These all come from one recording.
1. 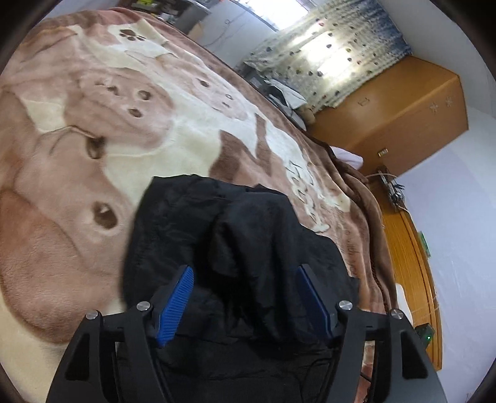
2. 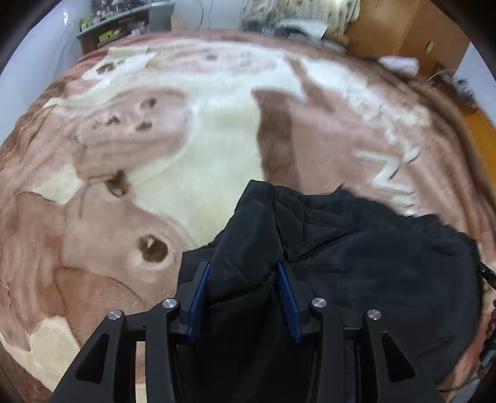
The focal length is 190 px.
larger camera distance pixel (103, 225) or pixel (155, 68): Pixel (155, 68)
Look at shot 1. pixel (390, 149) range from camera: 40.7 in
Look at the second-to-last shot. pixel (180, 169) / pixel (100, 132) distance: 6.0 in
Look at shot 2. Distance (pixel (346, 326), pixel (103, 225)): 10.1 in
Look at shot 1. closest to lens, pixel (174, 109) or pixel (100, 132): Pixel (100, 132)
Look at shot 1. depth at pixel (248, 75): 49.7 in
